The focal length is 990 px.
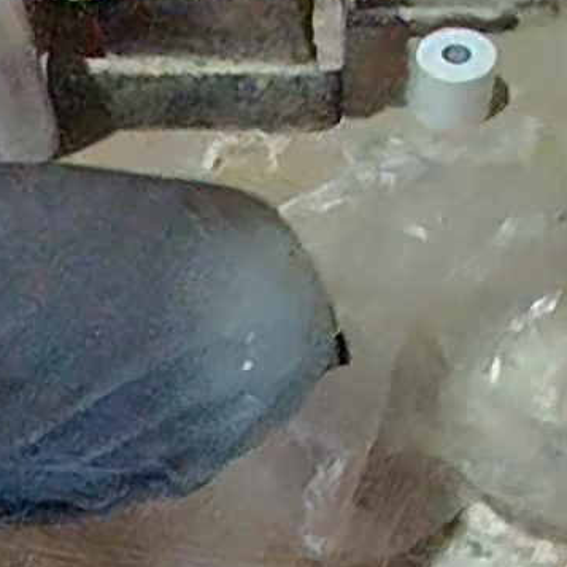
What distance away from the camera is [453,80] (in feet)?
2.614

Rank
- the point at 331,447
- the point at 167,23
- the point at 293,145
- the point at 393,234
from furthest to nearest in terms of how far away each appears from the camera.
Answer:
the point at 293,145, the point at 167,23, the point at 393,234, the point at 331,447

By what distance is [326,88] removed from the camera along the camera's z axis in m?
0.781

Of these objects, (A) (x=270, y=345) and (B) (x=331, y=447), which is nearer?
(A) (x=270, y=345)

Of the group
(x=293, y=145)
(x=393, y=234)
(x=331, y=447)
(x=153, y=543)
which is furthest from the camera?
(x=293, y=145)

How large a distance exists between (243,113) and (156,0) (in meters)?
0.121

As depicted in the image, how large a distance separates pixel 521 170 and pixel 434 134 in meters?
0.077

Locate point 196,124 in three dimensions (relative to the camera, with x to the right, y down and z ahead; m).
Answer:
(-0.071, -0.129, 0.805)

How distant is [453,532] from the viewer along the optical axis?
56.7cm

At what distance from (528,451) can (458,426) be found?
0.063m

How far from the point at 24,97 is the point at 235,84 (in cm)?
16.3

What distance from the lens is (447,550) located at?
0.562 metres

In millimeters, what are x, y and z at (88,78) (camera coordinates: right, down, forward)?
(-153, -161, 773)

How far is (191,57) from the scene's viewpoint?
76.6cm

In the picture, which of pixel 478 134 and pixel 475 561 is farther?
pixel 478 134

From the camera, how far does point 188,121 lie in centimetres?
80.4

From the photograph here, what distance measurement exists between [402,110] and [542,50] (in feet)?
0.827

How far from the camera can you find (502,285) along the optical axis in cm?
67.0

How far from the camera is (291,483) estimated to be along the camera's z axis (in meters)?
0.509

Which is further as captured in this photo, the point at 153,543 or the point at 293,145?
the point at 293,145

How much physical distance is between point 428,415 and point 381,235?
0.126 m

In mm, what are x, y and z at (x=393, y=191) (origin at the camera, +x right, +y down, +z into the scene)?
(68, -57, 623)

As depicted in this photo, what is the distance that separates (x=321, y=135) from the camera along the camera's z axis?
801 mm
